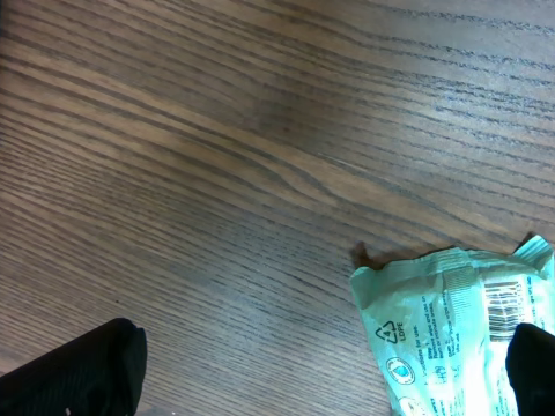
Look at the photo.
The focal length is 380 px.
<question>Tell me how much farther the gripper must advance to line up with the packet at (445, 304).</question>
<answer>approximately 0.048 meters</answer>
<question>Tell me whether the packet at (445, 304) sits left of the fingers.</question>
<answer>no</answer>
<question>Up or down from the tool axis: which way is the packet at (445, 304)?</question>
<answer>down</answer>
